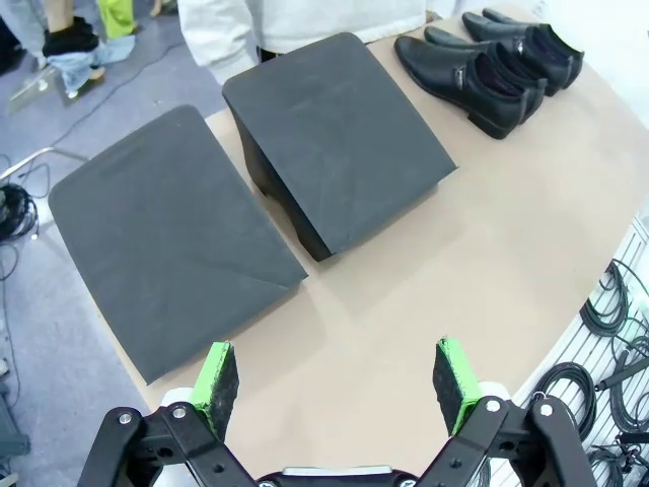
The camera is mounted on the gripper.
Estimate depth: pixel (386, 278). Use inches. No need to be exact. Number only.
18

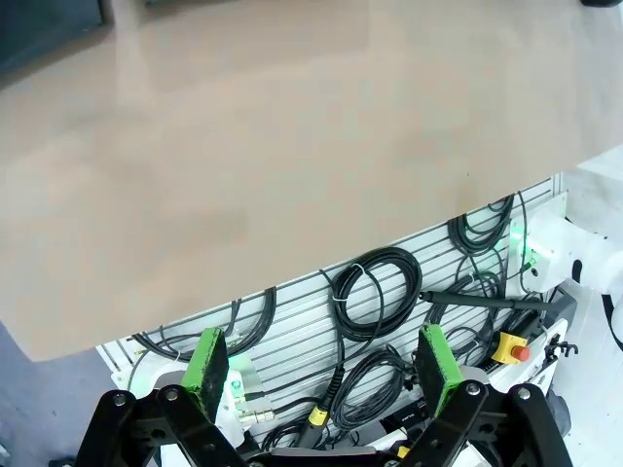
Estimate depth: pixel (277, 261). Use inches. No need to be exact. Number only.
15

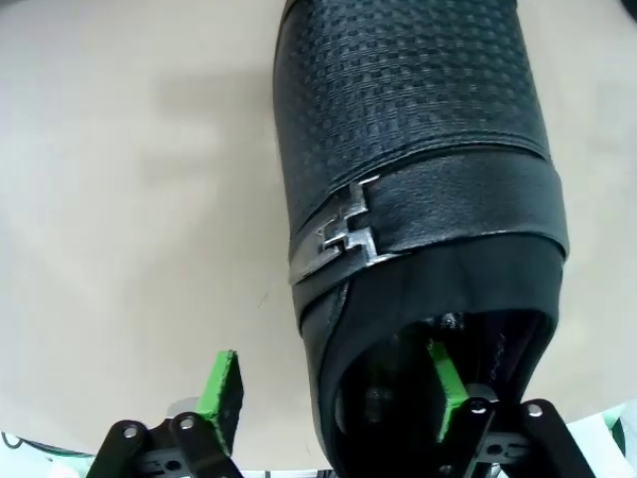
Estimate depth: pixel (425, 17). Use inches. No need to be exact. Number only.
4

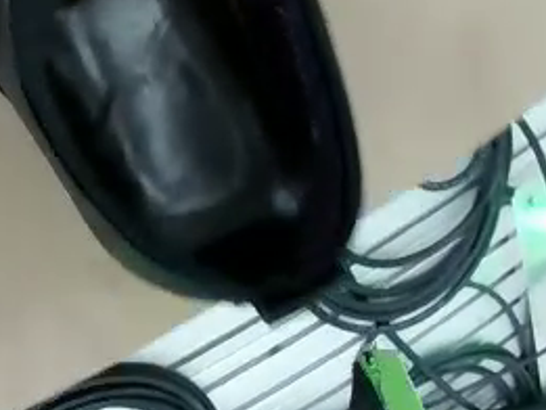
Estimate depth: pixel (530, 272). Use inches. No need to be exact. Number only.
22

